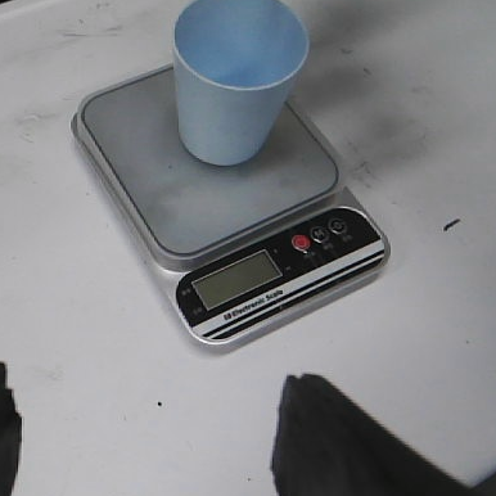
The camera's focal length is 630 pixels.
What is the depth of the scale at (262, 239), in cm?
43.4
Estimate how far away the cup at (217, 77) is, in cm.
34.9
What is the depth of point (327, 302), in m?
0.409
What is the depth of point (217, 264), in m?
0.394
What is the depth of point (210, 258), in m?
0.393
